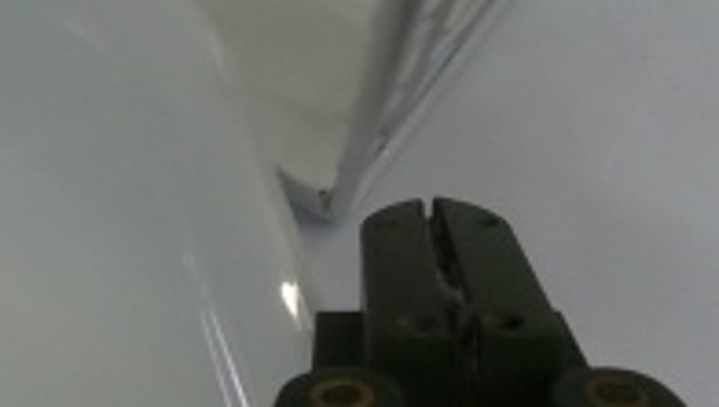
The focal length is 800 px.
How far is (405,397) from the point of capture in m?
0.08

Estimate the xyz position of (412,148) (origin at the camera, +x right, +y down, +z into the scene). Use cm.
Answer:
(1.2, -1.2, 17.5)

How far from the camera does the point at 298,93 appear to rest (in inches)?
6.30

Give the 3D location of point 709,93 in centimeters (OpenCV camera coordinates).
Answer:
(8.1, -2.5, 18.4)

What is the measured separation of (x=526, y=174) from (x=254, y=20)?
0.219 ft

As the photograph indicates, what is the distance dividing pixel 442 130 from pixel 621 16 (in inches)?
2.06

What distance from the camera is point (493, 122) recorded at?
0.583 feet

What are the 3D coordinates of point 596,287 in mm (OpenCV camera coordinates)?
(51, 18, 171)

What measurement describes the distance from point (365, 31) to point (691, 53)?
79 millimetres

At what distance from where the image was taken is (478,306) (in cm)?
8.1

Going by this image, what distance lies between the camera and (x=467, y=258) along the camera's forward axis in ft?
0.30

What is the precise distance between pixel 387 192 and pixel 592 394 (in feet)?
0.34

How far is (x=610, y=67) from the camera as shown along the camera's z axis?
0.602 feet

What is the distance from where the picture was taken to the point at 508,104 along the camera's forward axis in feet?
0.59

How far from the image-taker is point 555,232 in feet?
0.57

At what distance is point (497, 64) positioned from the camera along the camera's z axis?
181 mm
